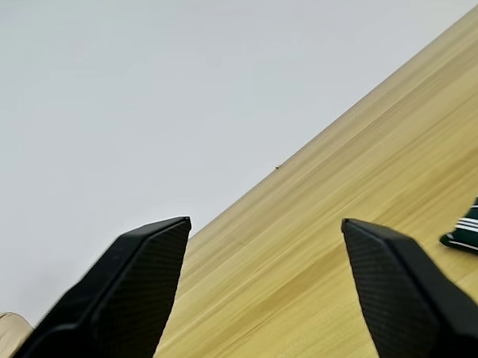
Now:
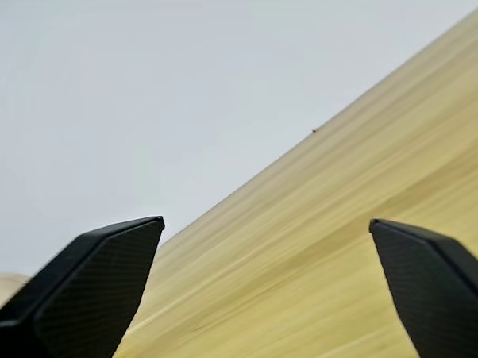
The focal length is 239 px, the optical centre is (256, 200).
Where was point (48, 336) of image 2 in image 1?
on the gripper
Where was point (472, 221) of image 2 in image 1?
hidden
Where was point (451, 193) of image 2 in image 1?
hidden
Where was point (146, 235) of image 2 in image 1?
on the gripper
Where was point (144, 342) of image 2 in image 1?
out of view
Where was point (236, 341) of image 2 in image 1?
out of view
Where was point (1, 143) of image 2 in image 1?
out of view
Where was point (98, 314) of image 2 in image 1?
on the gripper
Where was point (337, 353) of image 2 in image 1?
out of view
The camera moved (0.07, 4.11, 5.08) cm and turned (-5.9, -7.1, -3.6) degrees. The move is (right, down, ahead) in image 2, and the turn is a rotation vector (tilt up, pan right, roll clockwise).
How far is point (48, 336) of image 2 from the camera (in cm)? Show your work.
In image 1: it moves with the camera, so can't triangulate
Depth by eye ≈ 4.8 cm
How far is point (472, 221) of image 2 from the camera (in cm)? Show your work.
In image 1: hidden, so can't triangulate
Depth by eye ≈ 18.7 cm
